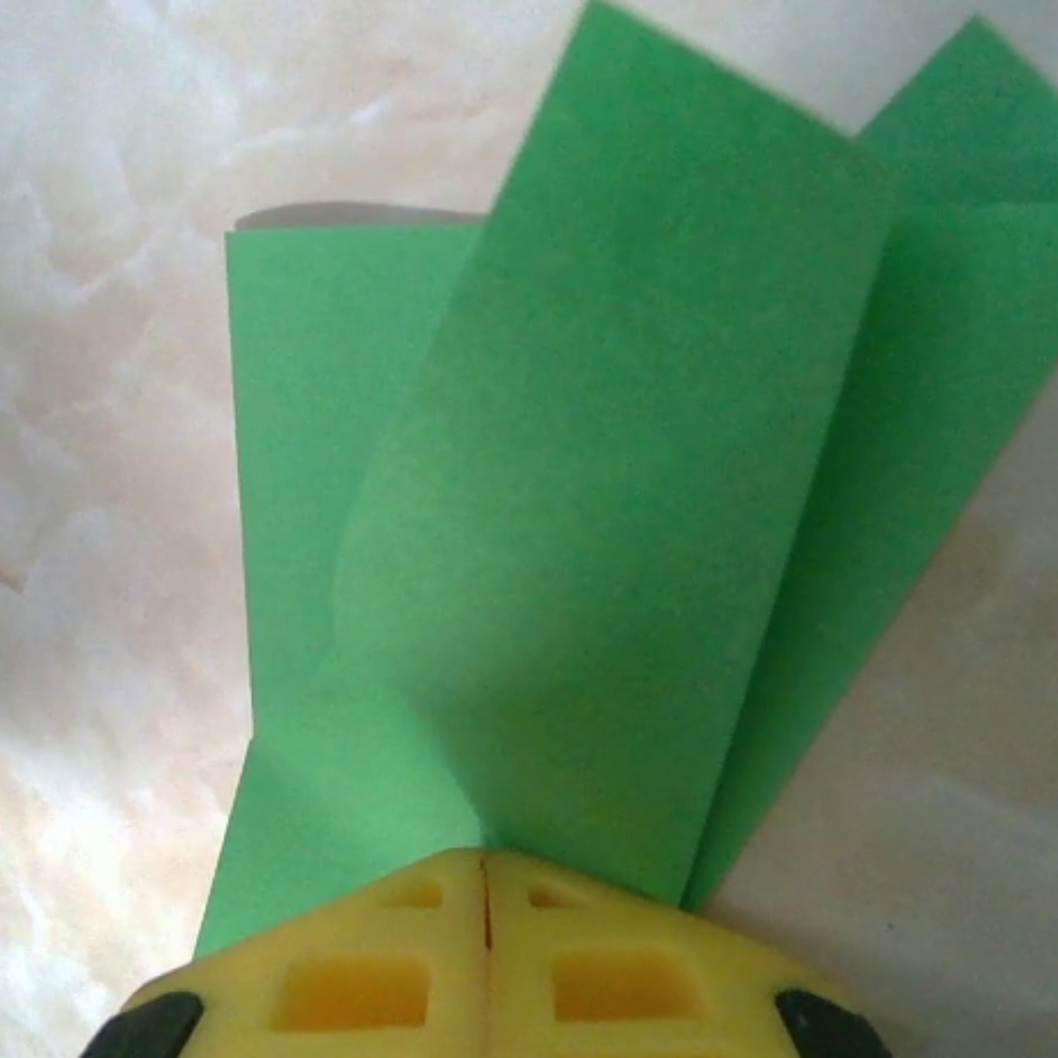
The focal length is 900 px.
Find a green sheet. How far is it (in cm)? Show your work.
Location: (533, 435)
Edges: (663, 896), (699, 58)
Apparent size = sqrt((699 - 663)^2 + (896 - 58)^2) = 839 px
Real size ≈ 6.7 cm
Depth = focal length * real size / apparent size = 900 * 6.7 / 839 = 7.2 cm
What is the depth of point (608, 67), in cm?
6.5
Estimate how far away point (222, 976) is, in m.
0.066
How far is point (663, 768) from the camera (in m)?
0.076
